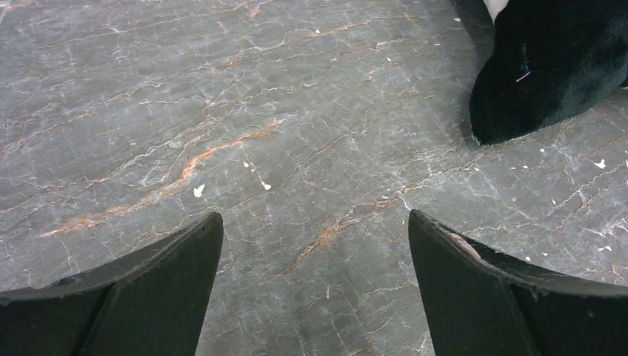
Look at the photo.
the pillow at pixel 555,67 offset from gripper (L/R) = Right 161 millimeters
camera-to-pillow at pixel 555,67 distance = 212 millimeters
